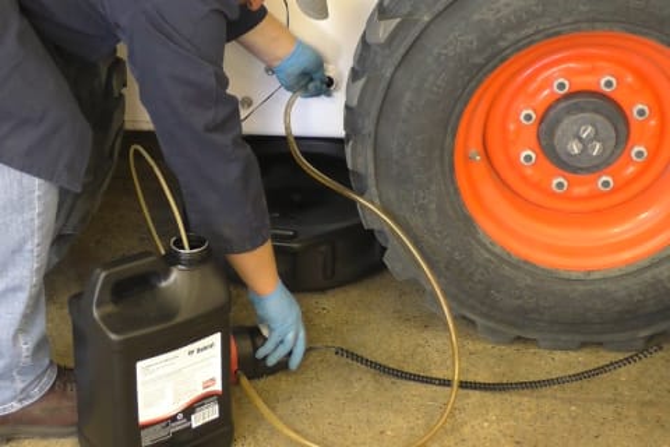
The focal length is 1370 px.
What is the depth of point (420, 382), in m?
2.80
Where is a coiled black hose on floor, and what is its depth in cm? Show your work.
Position in the image: (494, 384)
Opposite edges: (310, 348), (659, 351)
Apparent size = sqrt((659 - 310)**2 + (351 - 348)**2) = 349 px
Real size ~ 71.0 cm
Depth = focal length * real size / apparent size = 1370 * 71.0 / 349 = 278.7 cm
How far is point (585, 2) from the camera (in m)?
2.53
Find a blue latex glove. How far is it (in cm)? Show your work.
Position in the image: (279, 326)
Opposite edges: (279, 281), (292, 369)
Apparent size = sqrt((292 - 279)**2 + (369 - 281)**2) = 89 px
Real size ~ 17.7 cm
Depth = focal length * real size / apparent size = 1370 * 17.7 / 89 = 272.5 cm
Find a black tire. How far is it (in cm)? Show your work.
Position in the image: (103, 148)
Opposite edges: (56, 263), (101, 62)
Apparent size = sqrt((101 - 56)**2 + (263 - 62)**2) = 206 px
Real size ~ 43.6 cm
Depth = focal length * real size / apparent size = 1370 * 43.6 / 206 = 290.0 cm
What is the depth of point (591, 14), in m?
2.55
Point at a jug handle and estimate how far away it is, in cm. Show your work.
Position in the image: (123, 273)
Opposite edges: (87, 292), (161, 257)
Apparent size = sqrt((161 - 87)**2 + (292 - 257)**2) = 82 px
Real size ~ 14.3 cm
Depth = focal length * real size / apparent size = 1370 * 14.3 / 82 = 238.9 cm
